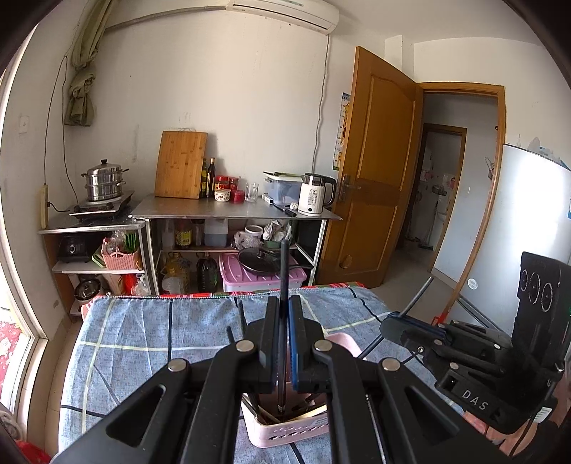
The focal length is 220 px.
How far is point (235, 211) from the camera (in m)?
1.192
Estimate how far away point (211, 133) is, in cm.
127.2
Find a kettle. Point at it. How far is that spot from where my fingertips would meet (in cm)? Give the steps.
Where the fingertips would meet: pixel (281, 302), depth ≈ 13.1 cm
Kettle: pixel (312, 197), depth ≈ 122.9 cm
Ahead = object depth - fingertip depth = 122.9 - 13.1 = 109.8 cm
Right of the fingertips ≈ 17.3 cm
Down from the fingertips ≈ -31.1 cm
Straight-line distance = √(ahead² + right² + down²) = √(109.8² + 17.3² + (-31.1)²) = 115.4 cm
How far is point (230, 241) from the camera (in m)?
1.513
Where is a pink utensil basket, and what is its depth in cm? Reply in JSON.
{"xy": [308, 430], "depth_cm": 22.7}
